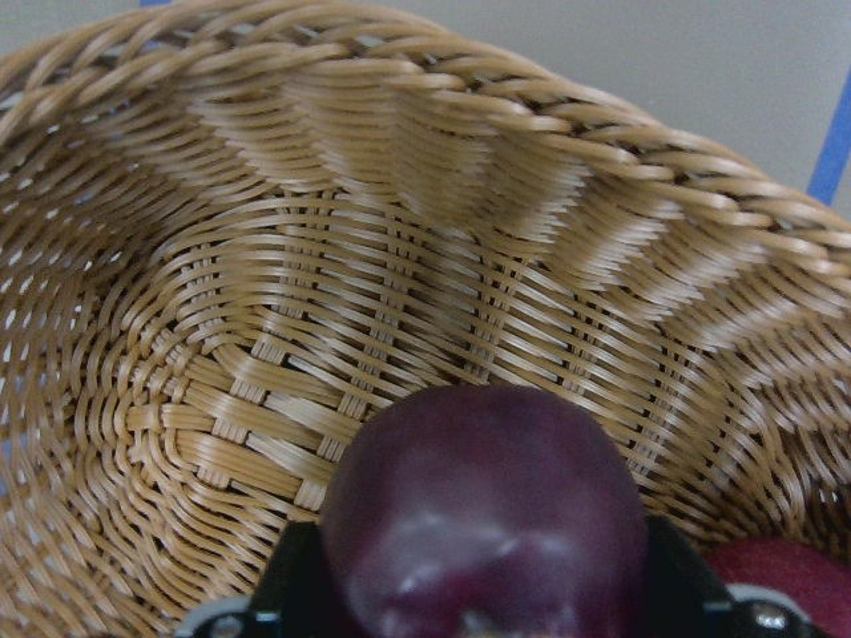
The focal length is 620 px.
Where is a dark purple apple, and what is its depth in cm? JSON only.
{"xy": [483, 512], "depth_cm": 13.0}
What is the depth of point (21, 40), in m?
0.205
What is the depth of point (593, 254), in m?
0.184
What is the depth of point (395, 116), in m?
0.156
